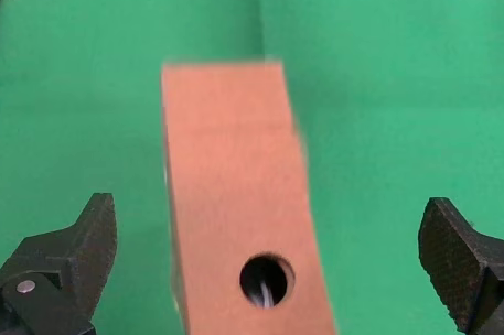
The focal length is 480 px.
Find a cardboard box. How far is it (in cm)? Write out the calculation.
Pixel: (275, 334)
Edge pixels: (175, 245), (312, 222)
Apparent size = √((312 − 175)² + (245 − 222)²) = 139 px
True size ≈ 5.0 cm
Depth = focal length × true size ÷ apparent size = 480 × 5.0 ÷ 139 = 17.3 cm
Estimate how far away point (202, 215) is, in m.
0.18
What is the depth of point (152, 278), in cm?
42.7
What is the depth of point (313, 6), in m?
0.53
